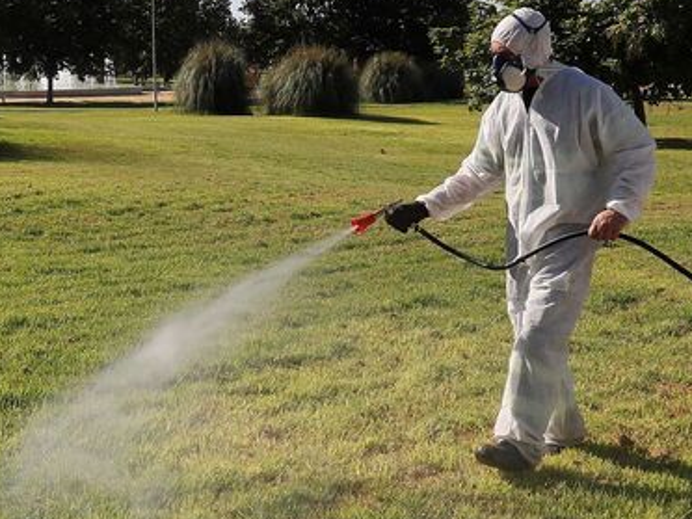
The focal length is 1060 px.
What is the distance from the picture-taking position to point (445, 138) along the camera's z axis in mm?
26528

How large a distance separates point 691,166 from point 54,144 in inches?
472

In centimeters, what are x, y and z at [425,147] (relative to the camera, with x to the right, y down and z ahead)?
(172, -244, 2323)

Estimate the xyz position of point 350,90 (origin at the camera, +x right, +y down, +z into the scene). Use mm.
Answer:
(148, -5740, 35887)

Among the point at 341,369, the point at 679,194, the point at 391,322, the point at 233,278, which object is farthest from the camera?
the point at 679,194

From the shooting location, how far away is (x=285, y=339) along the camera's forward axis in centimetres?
637

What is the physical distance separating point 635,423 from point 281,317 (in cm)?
267

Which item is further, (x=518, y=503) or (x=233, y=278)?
(x=233, y=278)

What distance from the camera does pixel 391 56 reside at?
52.1 metres

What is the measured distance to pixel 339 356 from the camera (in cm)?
606

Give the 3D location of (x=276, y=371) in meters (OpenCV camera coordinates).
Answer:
(-0.38, 0.60, 5.68)

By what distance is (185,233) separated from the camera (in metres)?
10.2

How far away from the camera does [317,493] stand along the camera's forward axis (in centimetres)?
405

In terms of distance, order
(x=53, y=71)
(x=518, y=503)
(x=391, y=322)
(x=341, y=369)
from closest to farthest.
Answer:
(x=518, y=503) → (x=341, y=369) → (x=391, y=322) → (x=53, y=71)

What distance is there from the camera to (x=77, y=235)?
32.1 feet

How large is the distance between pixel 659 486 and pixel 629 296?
3688 mm

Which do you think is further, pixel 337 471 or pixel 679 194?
pixel 679 194

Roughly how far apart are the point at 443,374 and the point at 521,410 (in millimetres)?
1434

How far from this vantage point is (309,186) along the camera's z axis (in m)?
14.3

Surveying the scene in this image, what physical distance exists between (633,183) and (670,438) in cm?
141

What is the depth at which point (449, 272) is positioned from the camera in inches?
341

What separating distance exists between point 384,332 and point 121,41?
57.0 meters

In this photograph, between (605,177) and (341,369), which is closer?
(605,177)
